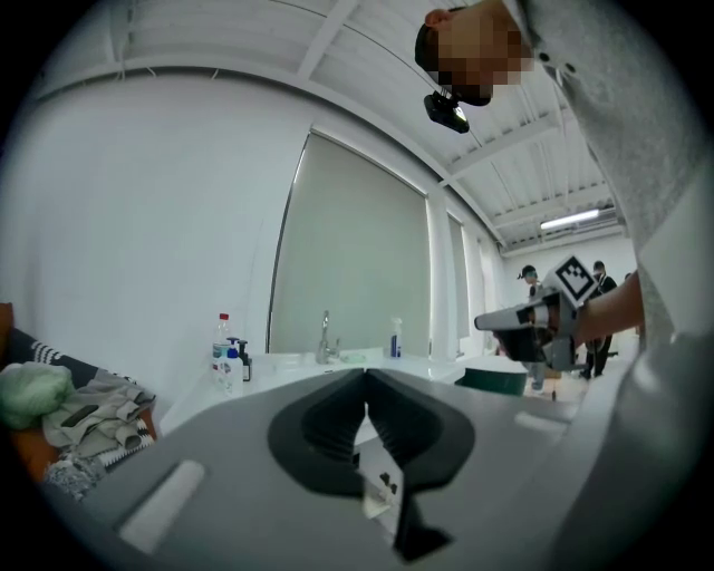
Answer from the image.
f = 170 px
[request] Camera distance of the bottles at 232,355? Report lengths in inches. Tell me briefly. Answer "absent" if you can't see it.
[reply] Looks like 14.5 in.
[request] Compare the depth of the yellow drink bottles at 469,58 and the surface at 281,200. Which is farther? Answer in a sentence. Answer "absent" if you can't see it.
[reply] absent
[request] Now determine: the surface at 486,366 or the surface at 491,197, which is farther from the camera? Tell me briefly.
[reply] The surface at 491,197, by depth.
